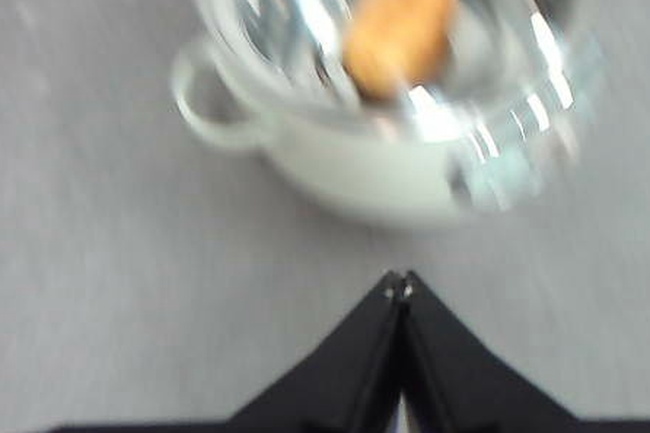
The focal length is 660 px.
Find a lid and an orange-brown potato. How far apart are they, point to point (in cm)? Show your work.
Lid: pixel (384, 6), depth ≈ 41.0 cm
Orange-brown potato: pixel (397, 45), depth ≈ 40.8 cm
Offset in the image plane ≈ 2.6 cm
Depth offset = 41.0 - 40.8 = 0.2 cm
Straight-line distance = √(offset in the image plane² + depth offset²) = √(2.6² + 0.2²) = 2.6 cm
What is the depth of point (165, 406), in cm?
42.0
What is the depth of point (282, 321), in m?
0.439
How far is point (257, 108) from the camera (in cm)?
36.9
